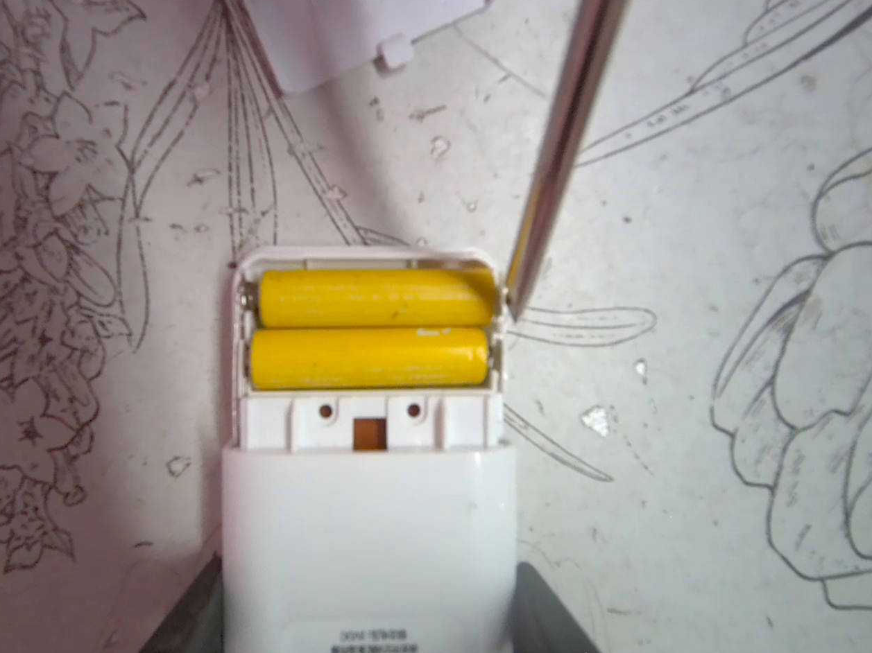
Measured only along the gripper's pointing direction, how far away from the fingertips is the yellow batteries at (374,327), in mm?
16 millimetres
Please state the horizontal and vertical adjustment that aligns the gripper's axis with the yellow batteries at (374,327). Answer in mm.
right: 2 millimetres, up: 48 millimetres
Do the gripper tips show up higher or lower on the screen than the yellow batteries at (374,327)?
lower
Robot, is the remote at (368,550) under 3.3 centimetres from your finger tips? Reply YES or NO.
YES
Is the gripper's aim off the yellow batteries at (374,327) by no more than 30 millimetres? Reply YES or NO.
NO
